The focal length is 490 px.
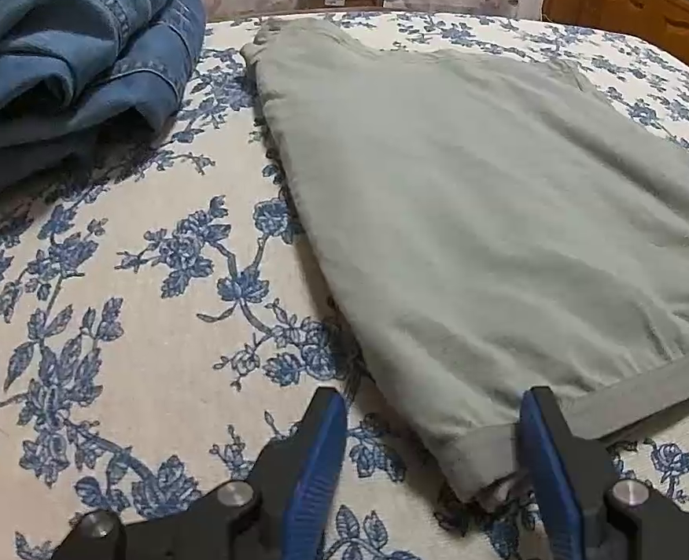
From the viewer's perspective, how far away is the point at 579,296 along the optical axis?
0.14 metres

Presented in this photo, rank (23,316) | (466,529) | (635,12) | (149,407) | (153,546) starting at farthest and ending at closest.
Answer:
(635,12), (23,316), (149,407), (466,529), (153,546)

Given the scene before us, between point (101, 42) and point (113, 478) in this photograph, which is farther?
point (101, 42)

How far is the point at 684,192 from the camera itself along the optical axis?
17.9 centimetres

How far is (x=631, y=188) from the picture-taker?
0.19 metres

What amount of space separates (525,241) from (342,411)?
91 millimetres

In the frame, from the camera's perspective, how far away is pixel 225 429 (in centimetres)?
12.9

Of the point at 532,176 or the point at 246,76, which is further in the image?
the point at 246,76

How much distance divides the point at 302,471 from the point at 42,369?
0.11 metres

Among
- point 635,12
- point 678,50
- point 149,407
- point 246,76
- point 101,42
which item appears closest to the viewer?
point 149,407

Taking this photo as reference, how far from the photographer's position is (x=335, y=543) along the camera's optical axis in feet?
0.35

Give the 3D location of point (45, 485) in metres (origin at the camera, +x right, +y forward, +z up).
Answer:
(-0.091, 0.113, -0.059)

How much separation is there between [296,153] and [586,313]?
133 mm

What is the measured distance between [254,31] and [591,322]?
35.1 centimetres

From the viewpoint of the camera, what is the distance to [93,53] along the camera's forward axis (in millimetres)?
192

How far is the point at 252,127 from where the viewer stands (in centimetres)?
24.4

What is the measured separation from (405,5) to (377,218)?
2.11m

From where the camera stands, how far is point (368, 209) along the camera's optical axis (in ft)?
0.56

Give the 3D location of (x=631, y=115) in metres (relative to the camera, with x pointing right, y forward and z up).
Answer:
(0.195, 0.277, 0.117)

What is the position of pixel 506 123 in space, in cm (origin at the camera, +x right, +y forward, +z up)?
(8.3, 23.4, 8.3)

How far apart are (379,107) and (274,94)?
0.06 meters

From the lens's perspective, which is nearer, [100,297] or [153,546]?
[153,546]

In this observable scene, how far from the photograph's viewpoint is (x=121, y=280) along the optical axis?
0.554 ft
